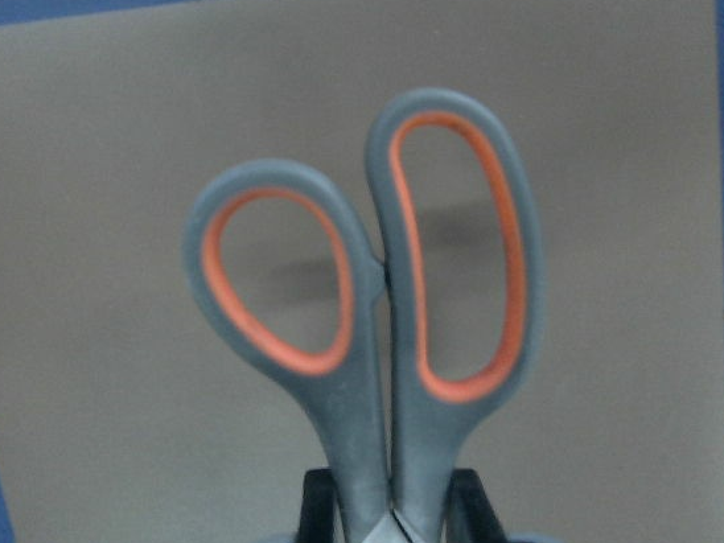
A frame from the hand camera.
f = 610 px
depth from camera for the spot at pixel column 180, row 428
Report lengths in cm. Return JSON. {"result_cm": 18.2}
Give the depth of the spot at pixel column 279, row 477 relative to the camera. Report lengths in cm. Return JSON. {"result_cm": 18.7}
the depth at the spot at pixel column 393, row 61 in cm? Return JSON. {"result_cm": 17.3}
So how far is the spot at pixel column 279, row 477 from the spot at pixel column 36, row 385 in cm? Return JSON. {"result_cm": 7.7}
